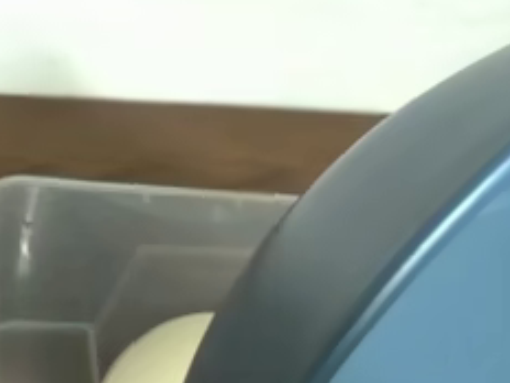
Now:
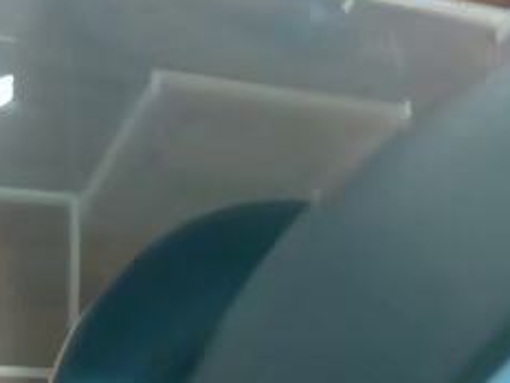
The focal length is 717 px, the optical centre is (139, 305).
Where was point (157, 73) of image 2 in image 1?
[140, 246]
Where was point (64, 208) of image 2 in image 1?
[85, 331]
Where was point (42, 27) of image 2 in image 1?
[80, 229]
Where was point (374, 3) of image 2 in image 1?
[247, 202]
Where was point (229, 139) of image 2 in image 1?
[182, 278]
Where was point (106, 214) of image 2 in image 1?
[111, 333]
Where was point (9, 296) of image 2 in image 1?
out of view
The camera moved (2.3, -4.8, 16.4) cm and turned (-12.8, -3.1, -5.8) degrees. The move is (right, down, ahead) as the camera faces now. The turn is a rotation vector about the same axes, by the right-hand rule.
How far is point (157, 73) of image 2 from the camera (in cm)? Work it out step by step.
In image 1: (140, 246)
Lens distortion: small
Corrected for the turn = (140, 246) rotated by (12.8, 3.1, 5.8) degrees = (194, 81)
Parallax in x = 194 − 157 = 37 px
Pixels from centre = 194 − 139 = 55 px
Depth = (focal length × move right − pixels from centre × move ahead) / parallax = (717 × 2.3 − 55 × 16.4) / 37 = (1649.1 − 902) / 37 = 747.1 / 37 = 20.2 cm
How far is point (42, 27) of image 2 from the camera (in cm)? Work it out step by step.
In image 1: (80, 229)
Lens distortion: small
Corrected for the turn = (80, 229) rotated by (12.8, 3.1, 5.8) degrees = (134, 57)
Parallax in x = 134 − 42 = 92 px
Pixels from centre = 134 − 139 = -5 px
Depth = (focal length × move right − pixels from centre × move ahead) / parallax = (717 × 2.3 − (-5) × 16.4) / 92 = (1649.1 − (-82)) / 92 = 1731.1 / 92 = 18.8 cm
